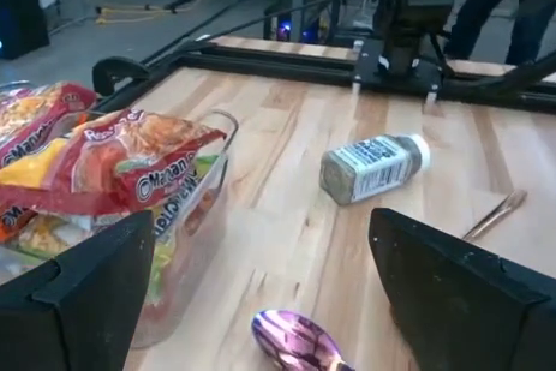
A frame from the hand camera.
Check whether the width of the little bottle at pixel (372, 167) is under 0.1 meters.
=> yes
how big is the little bottle at pixel (372, 167) lengthwise
=> The physical length of the little bottle at pixel (372, 167) comes to roughly 0.118 meters.
